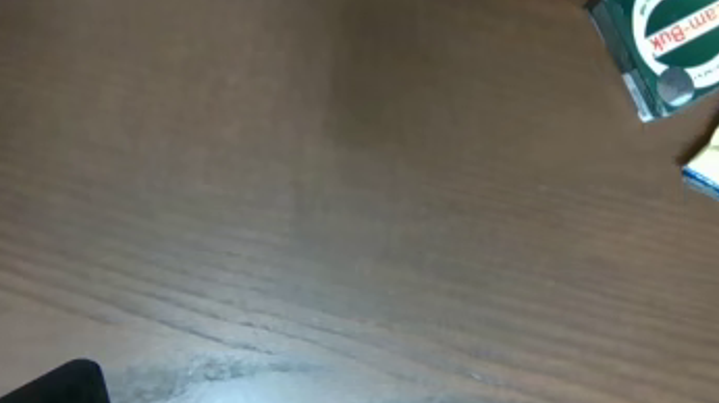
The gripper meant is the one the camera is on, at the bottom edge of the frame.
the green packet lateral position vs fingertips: right 11.2 cm
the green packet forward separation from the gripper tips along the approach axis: 23.3 cm
